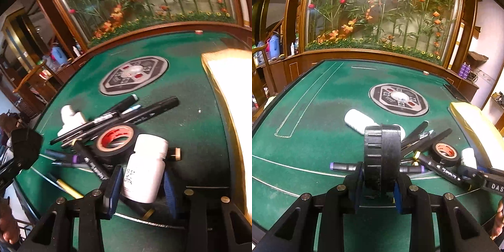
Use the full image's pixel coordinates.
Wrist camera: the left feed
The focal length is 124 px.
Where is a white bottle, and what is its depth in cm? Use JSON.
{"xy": [145, 167], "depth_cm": 9.6}
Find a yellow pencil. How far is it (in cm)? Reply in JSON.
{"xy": [69, 187], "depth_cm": 15.2}
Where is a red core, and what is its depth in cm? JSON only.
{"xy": [115, 139], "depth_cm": 17.4}
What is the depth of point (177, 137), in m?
0.152
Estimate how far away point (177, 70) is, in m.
0.238
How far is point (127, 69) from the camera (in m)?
0.315
